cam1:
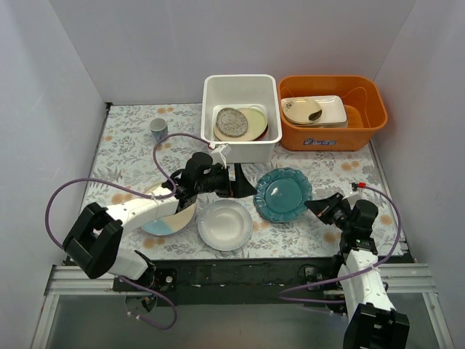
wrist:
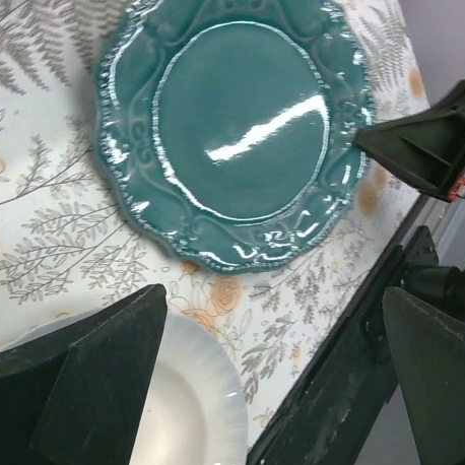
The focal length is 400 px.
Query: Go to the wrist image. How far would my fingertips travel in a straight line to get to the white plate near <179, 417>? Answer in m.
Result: 0.144 m.
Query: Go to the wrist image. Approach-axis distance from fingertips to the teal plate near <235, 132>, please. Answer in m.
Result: 0.156 m.
